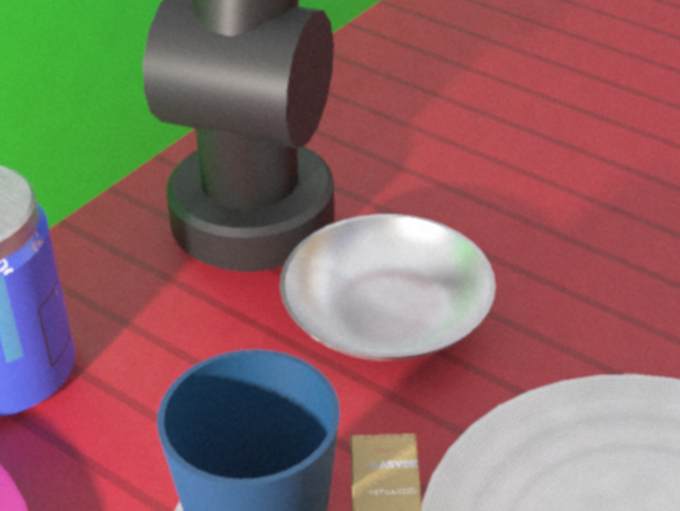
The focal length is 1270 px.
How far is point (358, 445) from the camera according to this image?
584mm

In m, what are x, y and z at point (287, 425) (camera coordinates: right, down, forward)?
(-0.024, 0.080, 0.598)

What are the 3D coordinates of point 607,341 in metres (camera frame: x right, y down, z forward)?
(0.157, 0.050, 0.743)

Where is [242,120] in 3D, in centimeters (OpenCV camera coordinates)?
(-5.6, -7.7, 73.2)

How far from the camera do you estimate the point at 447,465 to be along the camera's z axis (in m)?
0.648

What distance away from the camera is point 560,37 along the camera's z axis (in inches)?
39.62

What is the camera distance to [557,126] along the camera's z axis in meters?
0.913

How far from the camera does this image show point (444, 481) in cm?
64.2

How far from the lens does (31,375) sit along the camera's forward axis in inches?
27.21

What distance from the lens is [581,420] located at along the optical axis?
26.75 inches

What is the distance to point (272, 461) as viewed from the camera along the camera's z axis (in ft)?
2.016

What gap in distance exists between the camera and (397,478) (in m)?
0.568
